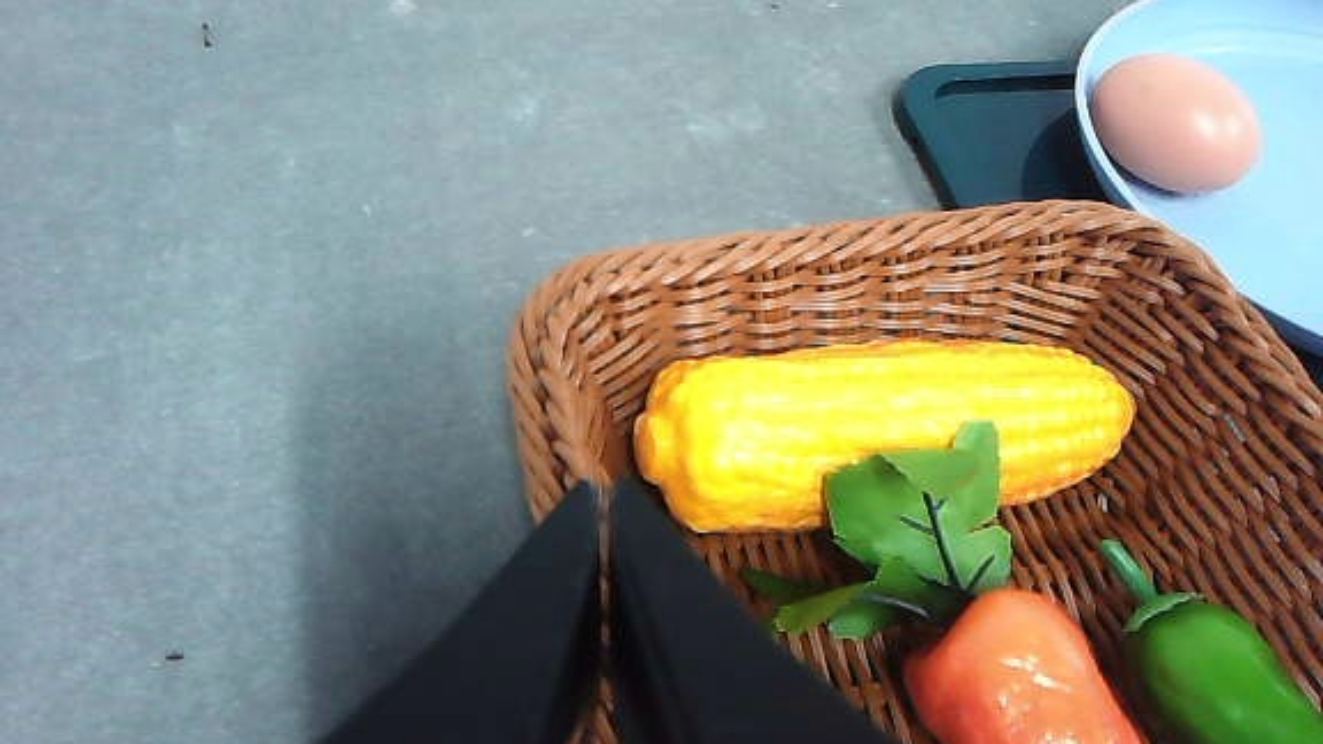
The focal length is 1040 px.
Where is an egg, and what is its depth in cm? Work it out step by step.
Location: (1172, 118)
Edge pixels: (1146, 181), (1205, 64)
Span in the image = sqrt((1205 - 1146)**2 + (181 - 64)**2) = 131 px
True span ~ 4.9 cm
Depth = focal length * true span / span in the image = 1040 * 4.9 / 131 = 38.9 cm
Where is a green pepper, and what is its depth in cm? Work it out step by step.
Location: (1218, 692)
Edge pixels: (1154, 720), (1259, 634)
Span in the image = sqrt((1259 - 1154)**2 + (720 - 634)**2) = 136 px
True span ~ 3.1 cm
Depth = focal length * true span / span in the image = 1040 * 3.1 / 136 = 23.7 cm
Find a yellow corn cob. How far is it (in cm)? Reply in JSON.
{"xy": [738, 437], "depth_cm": 24.5}
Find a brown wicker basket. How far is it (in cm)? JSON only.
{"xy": [1213, 494], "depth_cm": 27.4}
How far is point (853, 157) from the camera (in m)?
0.40
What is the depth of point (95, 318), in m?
0.33
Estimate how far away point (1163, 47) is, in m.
0.44
